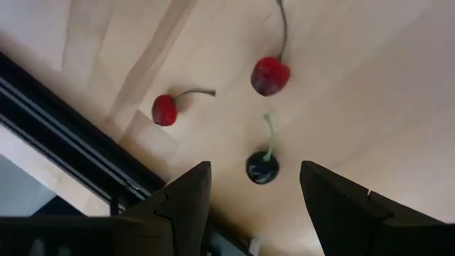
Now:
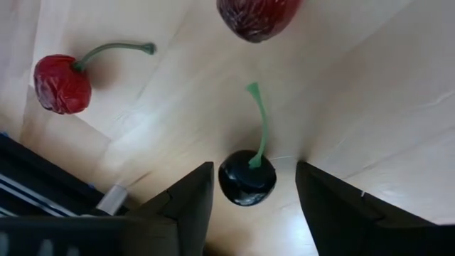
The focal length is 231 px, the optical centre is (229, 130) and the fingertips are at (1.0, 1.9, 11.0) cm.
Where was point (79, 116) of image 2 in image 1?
[163, 128]
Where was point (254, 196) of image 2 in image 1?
[266, 177]
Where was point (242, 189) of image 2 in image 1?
[258, 174]
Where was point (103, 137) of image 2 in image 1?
[174, 142]
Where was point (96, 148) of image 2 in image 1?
[167, 149]
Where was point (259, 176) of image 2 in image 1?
[268, 165]
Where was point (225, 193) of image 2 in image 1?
[248, 177]
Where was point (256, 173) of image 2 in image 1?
[267, 164]
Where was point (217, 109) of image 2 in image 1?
[244, 128]
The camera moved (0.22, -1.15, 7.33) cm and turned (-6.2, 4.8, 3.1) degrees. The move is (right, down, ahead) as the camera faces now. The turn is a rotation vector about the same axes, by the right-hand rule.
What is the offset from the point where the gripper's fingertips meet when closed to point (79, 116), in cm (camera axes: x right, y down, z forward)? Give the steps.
Match in image 1: (163, 128)
Lens distortion: small
Corrected for the turn = (163, 128) rotated by (6.2, -4.8, -3.1) degrees = (140, 107)
Parallax in x = 140 - 79 = 61 px
Pixels from centre = 140 - 229 = -89 px
Depth = (focal length * move right - pixels from centre * move ahead) / parallax = (231 * 0.22 - (-89) * 7.33) / 61 = (50.82 - (-652.37)) / 61 = 703.19 / 61 = 11.5 cm
Right of the camera = (x - centre x) * depth / focal length = (79 - 229) * 11.5 / 231 = -7.5 cm
Down from the camera = (y - centre y) * depth / focal length = (116 - 130) * 11.5 / 231 = -0.7 cm
From the fingertips = (right, down, depth) - fingertips = (-7.5, -0.7, 11.5) - (1.0, 1.9, 11.0) = (-8.5, -2.6, 0.5) cm
Would the fingertips close on that exact spot? no
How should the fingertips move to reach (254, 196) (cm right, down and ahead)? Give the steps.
Match in image 1: (266, 177)
Lens distortion: small
Corrected for the turn = (266, 177) rotated by (6.2, -4.8, -3.1) degrees = (248, 150)
Parallax in y = 150 - 196 = -46 px
Pixels from centre = 150 - 130 = 20 px
Depth = (focal length * move down - pixels from centre * move ahead) / parallax = (231 * (-1.15) - 20 * 7.33) / (-46) = (-265.65 - 146.6) / (-46) = -412.25 / (-46) = 9.0 cm
Right of the camera = (x - centre x) * depth / focal length = (254 - 229) * 9.0 / 231 = 1.0 cm
Down from the camera = (y - centre y) * depth / focal length = (196 - 130) * 9.0 / 231 = 2.6 cm
From the fingertips = (right, down, depth) - fingertips = (1.0, 2.6, 9.0) - (1.0, 1.9, 11.0) = (0.0, 0.7, -2.0) cm
Would the fingertips close on that exact spot? yes
